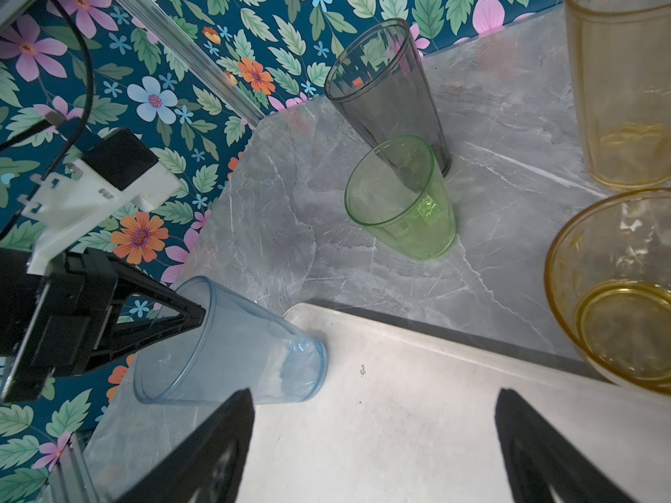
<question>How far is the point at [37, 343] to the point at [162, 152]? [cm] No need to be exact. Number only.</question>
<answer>61</answer>
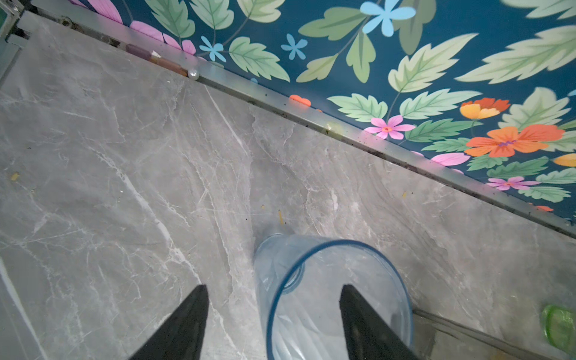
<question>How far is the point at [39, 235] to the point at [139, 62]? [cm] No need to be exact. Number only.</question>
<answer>19</answer>
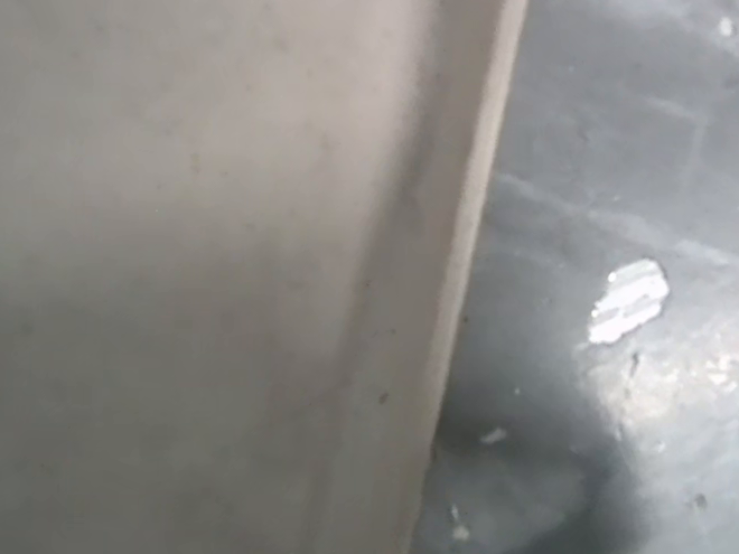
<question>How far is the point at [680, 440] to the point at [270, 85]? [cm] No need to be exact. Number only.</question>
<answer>7</answer>
